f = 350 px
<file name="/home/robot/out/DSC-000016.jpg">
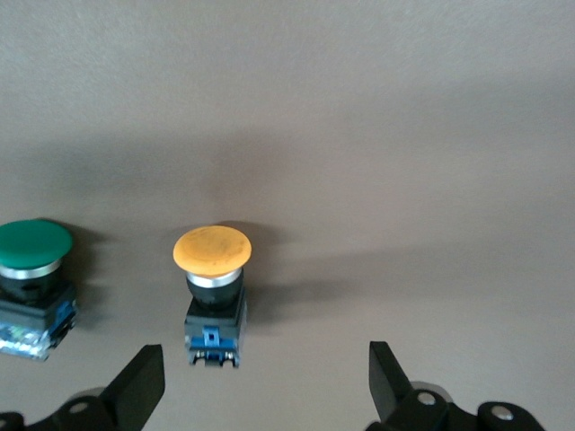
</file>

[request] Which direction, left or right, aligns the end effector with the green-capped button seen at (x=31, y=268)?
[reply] left
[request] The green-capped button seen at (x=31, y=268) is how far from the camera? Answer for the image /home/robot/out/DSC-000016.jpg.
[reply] about 17.9 cm
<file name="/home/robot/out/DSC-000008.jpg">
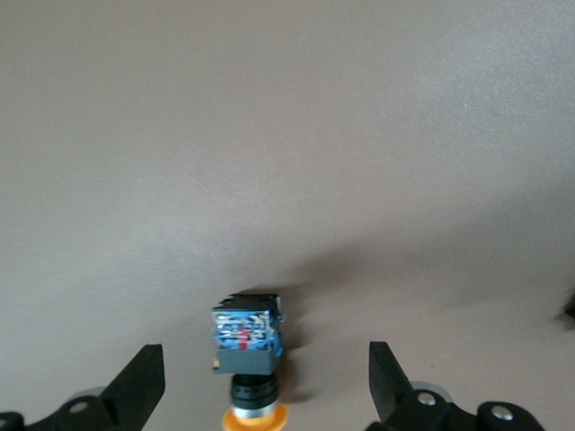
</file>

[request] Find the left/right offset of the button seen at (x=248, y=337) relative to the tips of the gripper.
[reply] left: 1.3 cm
